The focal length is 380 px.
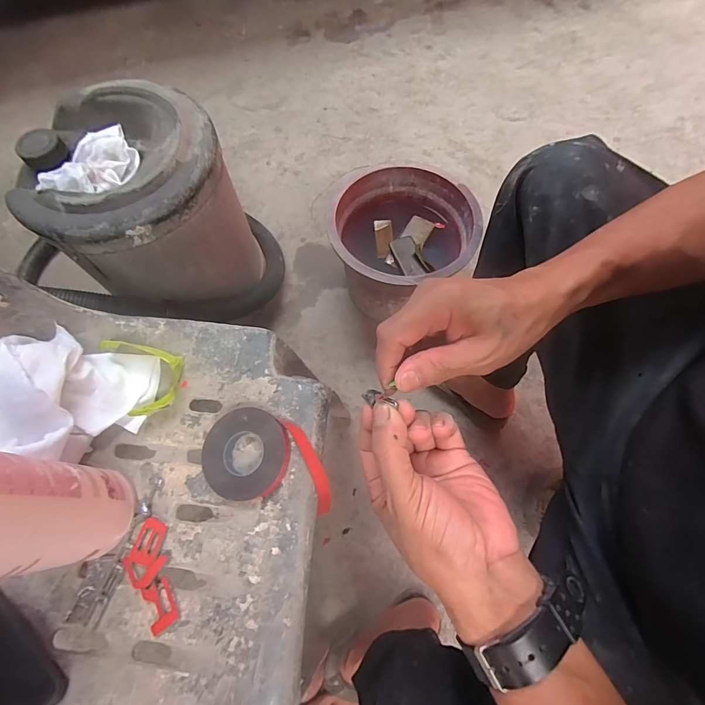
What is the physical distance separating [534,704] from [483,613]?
48mm

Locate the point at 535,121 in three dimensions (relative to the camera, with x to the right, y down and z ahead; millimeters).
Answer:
(508, -641, 1057)

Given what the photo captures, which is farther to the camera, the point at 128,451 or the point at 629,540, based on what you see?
the point at 128,451

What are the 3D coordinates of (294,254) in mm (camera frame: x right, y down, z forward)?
(-138, -234, 909)

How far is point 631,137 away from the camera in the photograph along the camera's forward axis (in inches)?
40.48

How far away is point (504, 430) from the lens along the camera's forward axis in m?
0.75

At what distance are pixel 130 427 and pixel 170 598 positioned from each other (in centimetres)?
16.3

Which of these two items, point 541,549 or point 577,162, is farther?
point 541,549

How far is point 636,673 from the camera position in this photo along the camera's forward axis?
0.900 feet

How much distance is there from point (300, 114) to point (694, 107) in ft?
3.58

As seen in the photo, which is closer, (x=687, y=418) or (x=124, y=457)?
(x=687, y=418)

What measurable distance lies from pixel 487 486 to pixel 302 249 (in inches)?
30.45

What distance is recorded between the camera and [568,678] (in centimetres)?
20.2

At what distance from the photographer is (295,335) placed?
83.8 centimetres

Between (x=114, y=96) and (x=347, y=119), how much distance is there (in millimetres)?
677

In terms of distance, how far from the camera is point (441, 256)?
2.481ft

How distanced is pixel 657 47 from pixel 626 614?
5.134ft

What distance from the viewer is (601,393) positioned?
15.65 inches

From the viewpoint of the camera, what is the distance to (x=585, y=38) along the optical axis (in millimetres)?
1172

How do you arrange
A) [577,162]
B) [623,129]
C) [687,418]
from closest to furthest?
[687,418]
[577,162]
[623,129]

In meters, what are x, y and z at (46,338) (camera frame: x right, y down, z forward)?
(-0.319, -0.014, 0.397)

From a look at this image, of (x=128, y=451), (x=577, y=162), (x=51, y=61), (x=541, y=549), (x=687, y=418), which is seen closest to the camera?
(x=687, y=418)

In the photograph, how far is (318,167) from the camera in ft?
3.33
